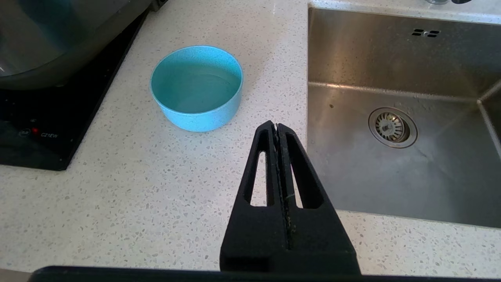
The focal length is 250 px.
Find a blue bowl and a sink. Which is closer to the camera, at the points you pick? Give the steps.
Blue bowl: pixel (196, 87), depth ≈ 34.3 cm
Sink: pixel (391, 58), depth ≈ 47.4 cm
Comparison: 34.3 < 47.4
Closer to the camera: blue bowl
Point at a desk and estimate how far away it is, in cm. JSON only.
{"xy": [118, 196], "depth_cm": 27.8}
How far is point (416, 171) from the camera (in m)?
0.442
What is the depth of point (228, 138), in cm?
31.3
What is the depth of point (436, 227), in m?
0.262
